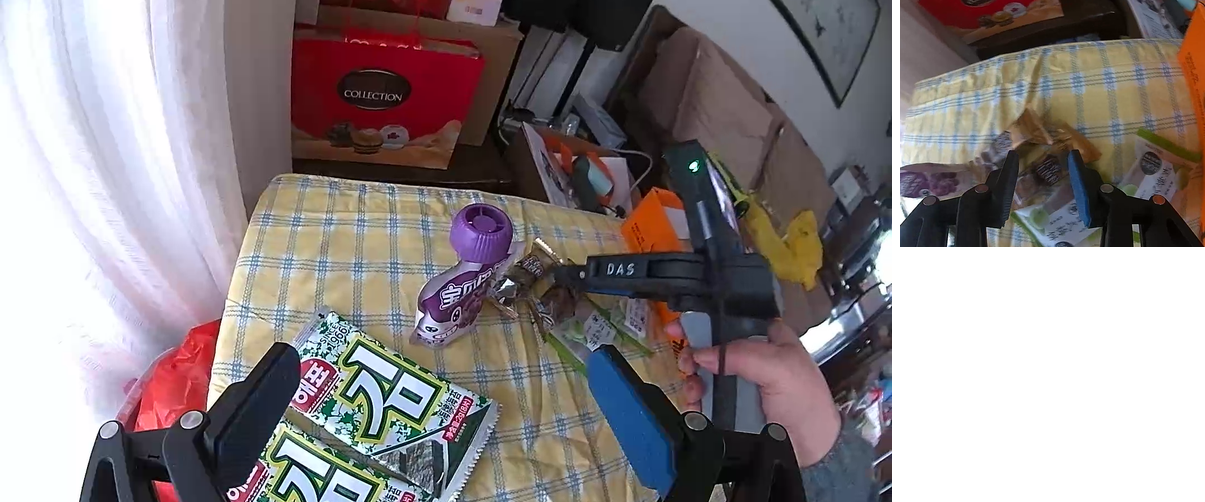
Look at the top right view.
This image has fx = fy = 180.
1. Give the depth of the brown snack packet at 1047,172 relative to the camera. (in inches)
5.0 in
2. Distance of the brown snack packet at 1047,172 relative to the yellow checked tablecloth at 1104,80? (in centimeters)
9.3 cm
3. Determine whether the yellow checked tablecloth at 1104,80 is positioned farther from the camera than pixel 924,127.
no
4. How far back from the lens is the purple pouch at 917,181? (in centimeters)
11.1 cm
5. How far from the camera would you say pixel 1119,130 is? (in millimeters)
140 mm
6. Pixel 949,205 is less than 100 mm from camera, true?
yes
